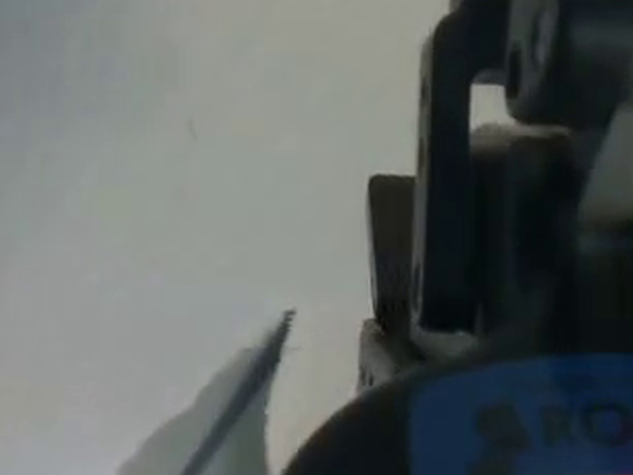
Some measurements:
Using depth, how far is the point at (282, 415) from the point at (96, 132)? Roughly is fine.
=> In the real scene, the point at (282, 415) and the point at (96, 132) are separated by 0.18 m, point to point.
Tell me whether the point at (282, 415) is closer to the camera than the point at (96, 132). Yes or no?
=> No.
depth from camera for the point at (11, 267)
Roughly is fine.
=> The range from the camera to the point at (11, 267) is 0.43 m.
Depth to the point at (407, 78), please. Roughly is fine.
=> Relative to the camera, the point at (407, 78) sits at a depth of 0.41 m.
Tell me how much more distant the point at (263, 355) is than the point at (282, 55). Roughly is fine.
=> The range offset of the point at (263, 355) beyond the point at (282, 55) is 0.11 m.
The point at (11, 267) from the point at (407, 78), distance? Roughly is fine.
=> The real-world distance between the point at (11, 267) and the point at (407, 78) is approximately 0.15 m.
I want to know how far the point at (196, 80) is from the camera. Roughly is fine.
=> Measured from the camera, the point at (196, 80) is 0.39 m away.
How far apart, point to point, are the point at (282, 55) and the point at (263, 355)? Roughly is fine.
=> The direct distance between the point at (282, 55) and the point at (263, 355) works out to 0.15 m.
